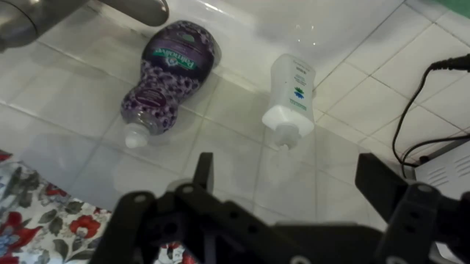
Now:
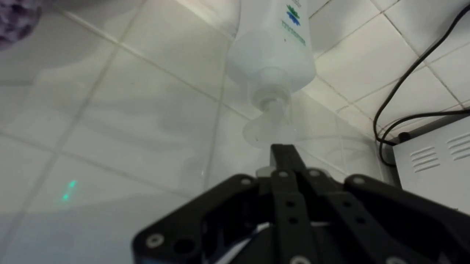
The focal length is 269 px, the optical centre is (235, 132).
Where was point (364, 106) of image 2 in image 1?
[379, 137]
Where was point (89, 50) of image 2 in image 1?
[189, 122]
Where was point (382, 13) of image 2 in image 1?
[369, 76]
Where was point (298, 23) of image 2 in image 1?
[302, 97]
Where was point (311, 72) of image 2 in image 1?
[311, 125]
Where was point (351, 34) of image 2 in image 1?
[352, 90]
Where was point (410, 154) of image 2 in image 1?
[428, 174]
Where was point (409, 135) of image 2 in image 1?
[428, 158]
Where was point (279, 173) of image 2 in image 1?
on the gripper
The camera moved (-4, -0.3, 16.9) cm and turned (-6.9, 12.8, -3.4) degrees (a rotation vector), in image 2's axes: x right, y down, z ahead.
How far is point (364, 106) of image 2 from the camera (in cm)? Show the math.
Same point in image 1: (379, 137)
Lens distortion: small
With the camera's turn undone = (379, 137) rotated by (6.9, -12.8, 3.4) degrees = (310, 112)
Disparity in x = 310 - 364 = -54 px
Pixels from centre = 310 - 235 = 75 px
Depth = (focal length × move right - pixels from centre × move ahead) / disparity = (269 × (-4) - 75 × 16.9) / (-54) = (-1076 - 1267.5) / (-54) = -2343.5 / (-54) = 43.4 cm
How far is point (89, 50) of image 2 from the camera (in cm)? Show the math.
Same point in image 1: (189, 122)
Lens distortion: small
With the camera's turn undone = (189, 122) rotated by (6.9, -12.8, 3.4) degrees = (124, 83)
Disparity in x = 124 - 89 = 35 px
Pixels from centre = 124 - 235 = -111 px
Depth = (focal length × move right - pixels from centre × move ahead) / disparity = (269 × (-4) - (-111) × 16.9) / 35 = (-1076 - (-1875.9)) / 35 = 799.9 / 35 = 22.9 cm
